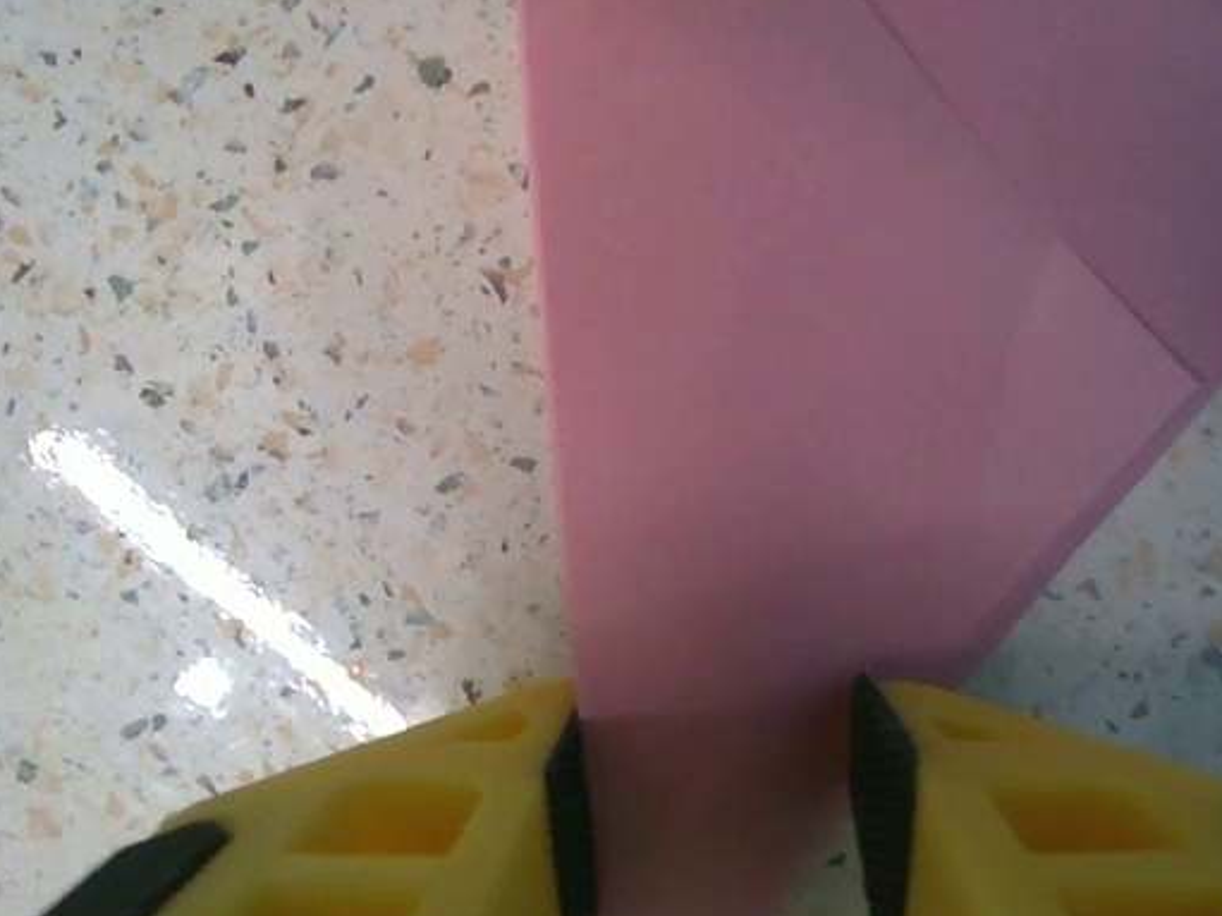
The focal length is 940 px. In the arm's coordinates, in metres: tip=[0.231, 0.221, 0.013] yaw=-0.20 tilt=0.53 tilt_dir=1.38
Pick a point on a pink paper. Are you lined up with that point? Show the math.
Pink paper: pixel (852, 381)
Going straight down, the gripper lands at: (730, 718)
Gap right in the image ≈ 0.012 m
Gap up in the image ≈ 0.034 m
Image right, in the arm's axes = (cos(yaw), sin(yaw)) = (cos(-0.20), sin(-0.20)) = (0.980, -0.199)
Image up, in the arm's axes = (-sin(yaw), cos(yaw)) = (0.199, 0.980)
Move = gap right × image right + gap up × image up = 0.012 × (0.980, -0.199) + 0.034 × (0.199, 0.980) = (0.019, 0.031) m
New position = tip + move = (0.231, 0.221) + (0.019, 0.031) = (0.250, 0.252) m
Length of the move = √(0.019² + 0.031²) = 0.036 m
Lined up (within 0.02 m)? 0.036 ≥ 0.02, so no
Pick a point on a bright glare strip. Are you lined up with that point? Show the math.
Bright glare strip: pixel (60, 453)
Going straight down, the gripper lands at: (730, 718)
Gap right in the image ≈ -0.073 m
Gap up in the image ≈ 0.028 m
Image right, in the arm's axes = (cos(yaw), sin(yaw)) = (cos(-0.20), sin(-0.20)) = (0.980, -0.199)
Image up, in the arm's axes = (-sin(yaw), cos(yaw)) = (0.199, 0.980)
Move = gap right × image right + gap up × image up = -0.073 × (0.980, -0.199) + 0.028 × (0.199, 0.980) = (-0.066, 0.042) m
New position = tip + move = (0.231, 0.221) + (-0.066, 0.042) = (0.165, 0.263) m
Length of the move = √((-0.066)² + 0.042²) = 0.078 m
Lined up (within 0.02 m)? 0.078 ≥ 0.02, so no
